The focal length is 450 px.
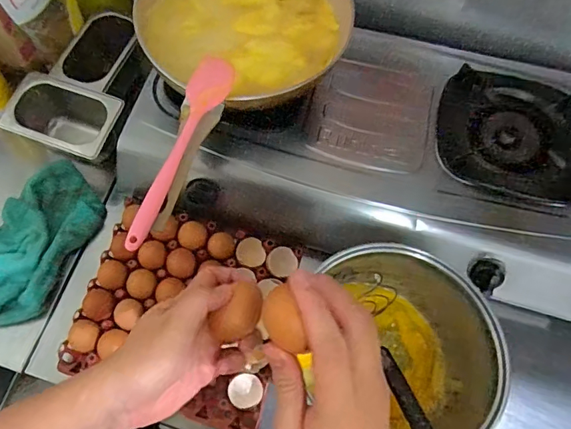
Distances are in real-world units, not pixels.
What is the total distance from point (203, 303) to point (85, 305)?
1.022ft

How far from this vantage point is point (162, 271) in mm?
629

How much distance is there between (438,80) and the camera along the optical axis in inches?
28.94

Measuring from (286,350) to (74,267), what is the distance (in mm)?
478

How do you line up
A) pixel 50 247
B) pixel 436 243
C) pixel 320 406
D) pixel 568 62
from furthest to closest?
pixel 568 62, pixel 436 243, pixel 50 247, pixel 320 406

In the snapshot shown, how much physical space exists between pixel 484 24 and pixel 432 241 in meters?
0.41

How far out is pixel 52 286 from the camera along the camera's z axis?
63.7 cm

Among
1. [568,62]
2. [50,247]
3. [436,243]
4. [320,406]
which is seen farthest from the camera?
[568,62]

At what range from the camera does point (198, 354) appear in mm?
388

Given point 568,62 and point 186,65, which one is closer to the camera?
point 186,65

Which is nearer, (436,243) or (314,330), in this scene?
(314,330)

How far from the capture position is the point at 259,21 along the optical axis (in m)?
0.66

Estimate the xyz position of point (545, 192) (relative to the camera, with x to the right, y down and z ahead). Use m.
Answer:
(0.361, -0.032, 0.689)

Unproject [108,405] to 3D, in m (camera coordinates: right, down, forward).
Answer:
(-0.137, 0.148, 0.334)

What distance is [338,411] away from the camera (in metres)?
0.29

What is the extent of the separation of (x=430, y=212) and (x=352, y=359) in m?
0.45

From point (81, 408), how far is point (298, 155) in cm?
47.3

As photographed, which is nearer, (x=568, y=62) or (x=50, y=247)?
(x=50, y=247)

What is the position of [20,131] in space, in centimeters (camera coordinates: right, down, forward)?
(-39.5, -12.3, 61.9)

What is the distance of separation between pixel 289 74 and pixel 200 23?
170 millimetres

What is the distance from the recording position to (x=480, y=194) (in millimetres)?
697

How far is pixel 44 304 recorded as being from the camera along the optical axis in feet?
2.07

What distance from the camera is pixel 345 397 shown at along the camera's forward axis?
29.8cm
